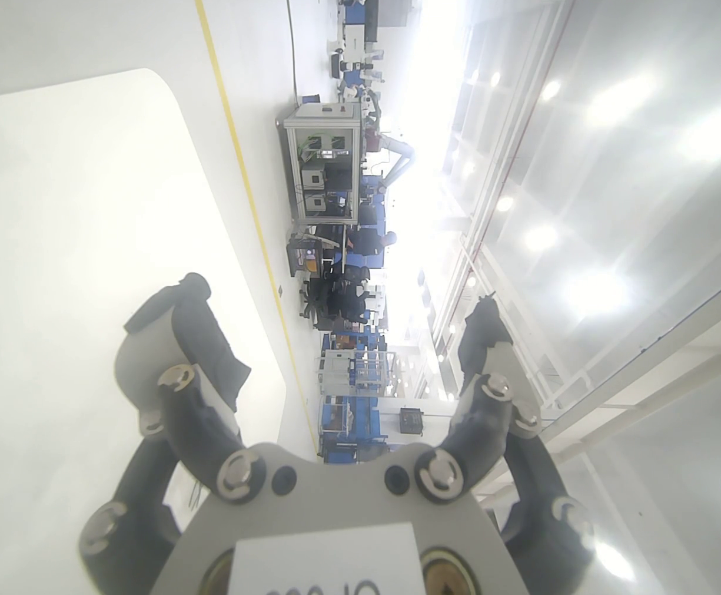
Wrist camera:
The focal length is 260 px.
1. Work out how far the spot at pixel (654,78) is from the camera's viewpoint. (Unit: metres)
approx. 3.29 metres
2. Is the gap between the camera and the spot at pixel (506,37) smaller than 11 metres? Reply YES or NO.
YES
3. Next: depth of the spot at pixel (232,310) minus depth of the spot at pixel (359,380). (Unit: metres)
approx. -5.21 metres
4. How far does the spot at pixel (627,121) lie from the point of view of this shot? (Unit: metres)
approx. 3.58 metres
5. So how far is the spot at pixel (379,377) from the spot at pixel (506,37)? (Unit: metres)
approx. 7.67 metres
